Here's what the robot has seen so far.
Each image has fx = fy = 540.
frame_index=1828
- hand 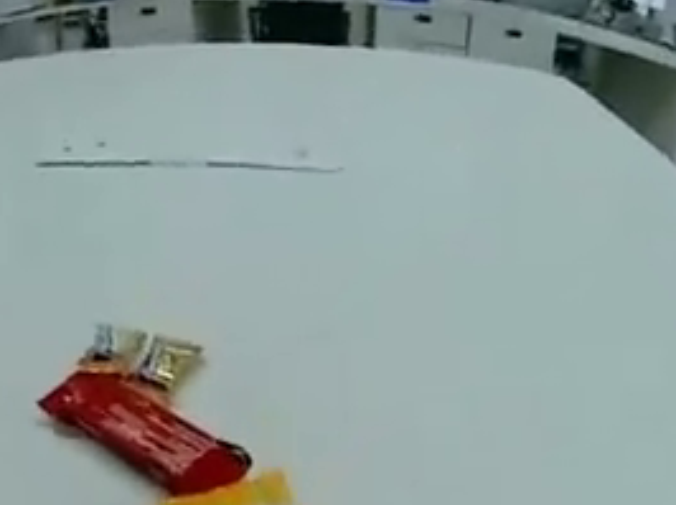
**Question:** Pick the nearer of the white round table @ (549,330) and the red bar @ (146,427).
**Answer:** the red bar

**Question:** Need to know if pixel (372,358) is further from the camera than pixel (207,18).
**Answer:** no

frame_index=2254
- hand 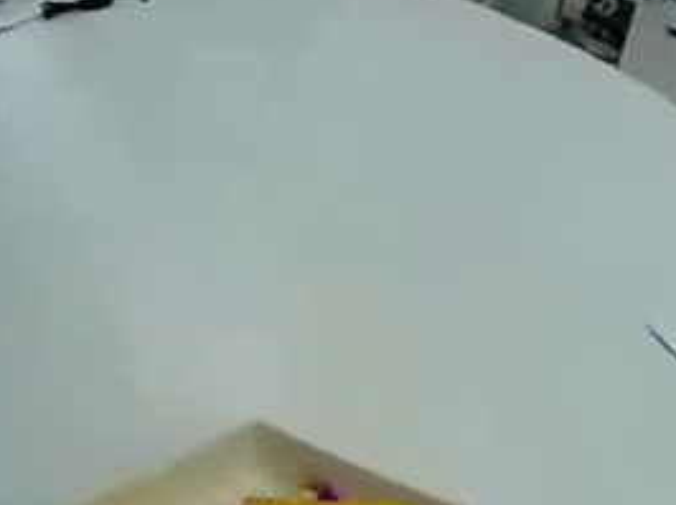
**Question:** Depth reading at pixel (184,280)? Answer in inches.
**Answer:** 14.2 inches

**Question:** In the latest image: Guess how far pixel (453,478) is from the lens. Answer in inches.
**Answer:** 10.6 inches

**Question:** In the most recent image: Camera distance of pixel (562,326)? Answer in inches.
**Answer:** 14.3 inches

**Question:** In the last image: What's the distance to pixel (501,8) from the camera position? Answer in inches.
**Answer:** 99.7 inches

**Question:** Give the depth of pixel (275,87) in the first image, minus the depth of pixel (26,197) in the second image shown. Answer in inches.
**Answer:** 10.8 inches

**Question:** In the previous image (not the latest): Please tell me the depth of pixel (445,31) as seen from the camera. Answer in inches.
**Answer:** 82.8 inches

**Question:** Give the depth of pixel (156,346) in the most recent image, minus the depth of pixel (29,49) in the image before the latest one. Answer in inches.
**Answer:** -89.3 inches

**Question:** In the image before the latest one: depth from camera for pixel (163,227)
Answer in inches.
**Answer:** 14.4 inches

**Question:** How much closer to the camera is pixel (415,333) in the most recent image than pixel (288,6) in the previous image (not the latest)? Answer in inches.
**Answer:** 106.1 inches

